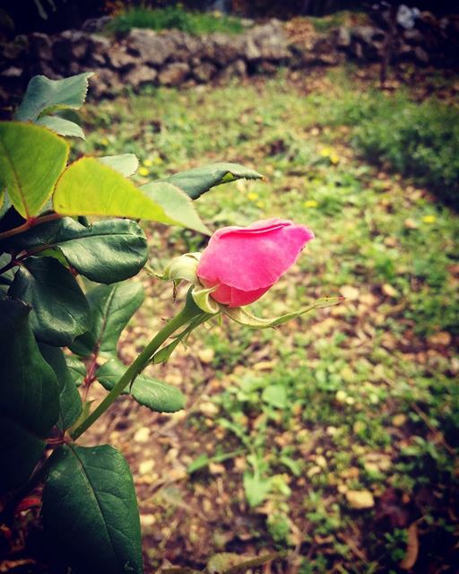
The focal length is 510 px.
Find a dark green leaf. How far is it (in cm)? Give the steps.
Location: (92, 247)
Edge pixels: (14, 238), (147, 256)
Apparent size = √((147 - 14)² + (256 - 238)²) = 134 px
Real size ≈ 4.2 cm
Depth = focal length × real size / apparent size = 510 × 4.2 / 134 = 16.0 cm
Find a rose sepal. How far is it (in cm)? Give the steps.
Location: (275, 320)
Edge pixels: (226, 315), (342, 300)
Apparent size = √((342 - 226)² + (315 - 300)²) = 117 px
Real size ≈ 4.3 cm
Depth = focal length × real size / apparent size = 510 × 4.3 / 117 = 18.7 cm
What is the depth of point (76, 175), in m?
0.122
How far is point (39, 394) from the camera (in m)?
0.158
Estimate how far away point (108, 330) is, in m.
0.248
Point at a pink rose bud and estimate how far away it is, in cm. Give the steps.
Location: (250, 259)
Edge pixels: (203, 285), (306, 227)
Apparent size = √((306 - 203)² + (285 - 227)²) = 118 px
Real size ≈ 4.0 cm
Depth = focal length × real size / apparent size = 510 × 4.0 / 118 = 17.3 cm
